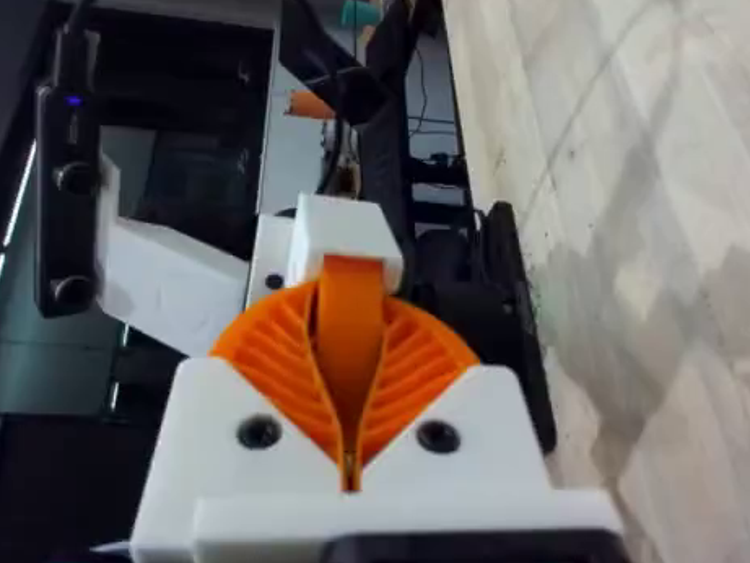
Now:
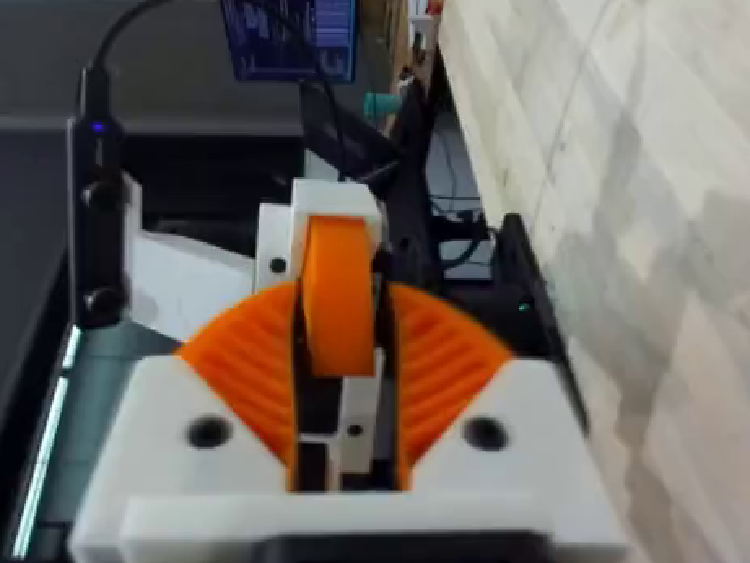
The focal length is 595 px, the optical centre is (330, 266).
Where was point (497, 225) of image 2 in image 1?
[484, 209]
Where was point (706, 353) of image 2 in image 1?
[696, 417]
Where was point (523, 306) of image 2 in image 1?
[505, 306]
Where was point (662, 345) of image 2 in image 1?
[650, 391]
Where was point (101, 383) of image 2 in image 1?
hidden
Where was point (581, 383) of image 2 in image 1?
[554, 397]
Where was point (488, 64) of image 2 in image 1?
[495, 26]
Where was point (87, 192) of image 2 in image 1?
[59, 173]
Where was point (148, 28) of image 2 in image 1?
out of view
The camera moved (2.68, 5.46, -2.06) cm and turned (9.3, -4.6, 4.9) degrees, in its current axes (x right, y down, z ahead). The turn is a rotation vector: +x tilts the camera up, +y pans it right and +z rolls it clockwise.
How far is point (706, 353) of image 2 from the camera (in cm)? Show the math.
In image 1: (696, 417)
Lens distortion: small
Corrected for the turn = (696, 417) rotated by (-9.3, 4.6, -4.9) degrees = (806, 499)
Parallax in y = 499 - 353 = 146 px
Pixels from centre = 499 - 266 = 233 px
Depth = (focal length · move down - pixels from centre · move ahead) / parallax = (595 · 5.46 - 233 · (-2.06)) / 146 = (3248.7 - (-479.98)) / 146 = 3728.68 / 146 = 25.5 cm
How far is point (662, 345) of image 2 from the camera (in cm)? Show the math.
In image 1: (650, 391)
Lens distortion: small
Corrected for the turn = (650, 391) rotated by (-9.3, 4.6, -4.9) degrees = (747, 472)
Parallax in y = 472 - 345 = 127 px
Pixels from centre = 472 - 266 = 206 px
Depth = (focal length · move down - pixels from centre · move ahead) / parallax = (595 · 5.46 - 206 · (-2.06)) / 127 = (3248.7 - (-424.36)) / 127 = 3673.06 / 127 = 28.9 cm
